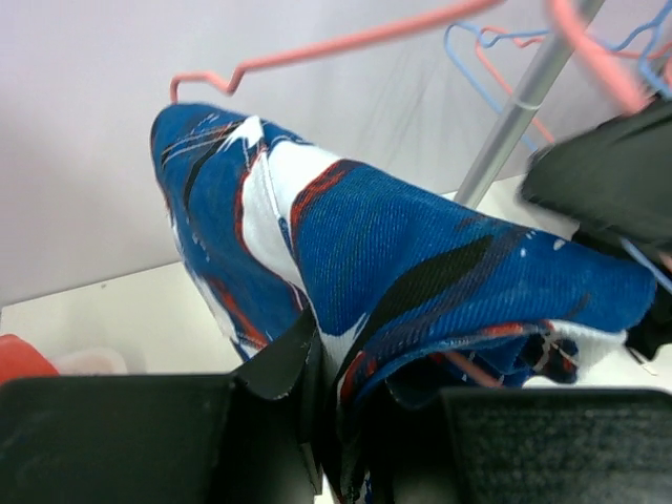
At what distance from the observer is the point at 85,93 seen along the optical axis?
40.9 centimetres

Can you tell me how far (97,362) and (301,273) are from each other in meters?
0.424

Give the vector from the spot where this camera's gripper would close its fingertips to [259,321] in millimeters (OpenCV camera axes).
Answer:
(-34, 9, 19)

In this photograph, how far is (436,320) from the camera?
0.271 ft

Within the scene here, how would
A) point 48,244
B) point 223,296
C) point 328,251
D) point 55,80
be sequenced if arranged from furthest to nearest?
1. point 48,244
2. point 55,80
3. point 223,296
4. point 328,251

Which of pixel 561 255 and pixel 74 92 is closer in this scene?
pixel 561 255

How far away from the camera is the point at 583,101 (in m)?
0.712

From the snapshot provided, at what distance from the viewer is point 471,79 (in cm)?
57.5

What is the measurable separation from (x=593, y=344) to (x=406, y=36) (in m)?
0.487

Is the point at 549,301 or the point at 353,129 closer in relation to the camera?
the point at 549,301

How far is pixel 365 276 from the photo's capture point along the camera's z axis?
0.097 metres

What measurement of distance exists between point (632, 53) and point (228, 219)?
0.766m

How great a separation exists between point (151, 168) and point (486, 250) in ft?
1.638

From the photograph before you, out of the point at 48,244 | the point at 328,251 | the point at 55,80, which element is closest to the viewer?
the point at 328,251

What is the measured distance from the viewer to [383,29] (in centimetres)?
46.7

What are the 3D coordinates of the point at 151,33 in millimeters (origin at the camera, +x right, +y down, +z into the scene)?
(-182, -211, 389)

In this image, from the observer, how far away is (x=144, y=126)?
1.497 ft

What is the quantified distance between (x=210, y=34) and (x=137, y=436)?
1.506 ft

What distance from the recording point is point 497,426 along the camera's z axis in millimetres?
31

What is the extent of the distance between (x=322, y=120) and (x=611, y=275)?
49.5cm

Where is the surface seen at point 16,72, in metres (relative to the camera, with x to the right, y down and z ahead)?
(-0.299, -0.166, 0.374)

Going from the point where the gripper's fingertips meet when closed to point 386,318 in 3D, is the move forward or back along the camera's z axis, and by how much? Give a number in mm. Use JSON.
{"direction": "back", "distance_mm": 62}

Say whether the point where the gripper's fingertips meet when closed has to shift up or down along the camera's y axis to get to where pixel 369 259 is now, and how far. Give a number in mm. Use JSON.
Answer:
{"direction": "up", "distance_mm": 17}

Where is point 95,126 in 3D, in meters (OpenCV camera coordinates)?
(-0.265, -0.136, 0.437)

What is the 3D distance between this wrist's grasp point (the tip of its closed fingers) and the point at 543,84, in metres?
0.232

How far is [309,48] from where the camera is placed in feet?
1.458
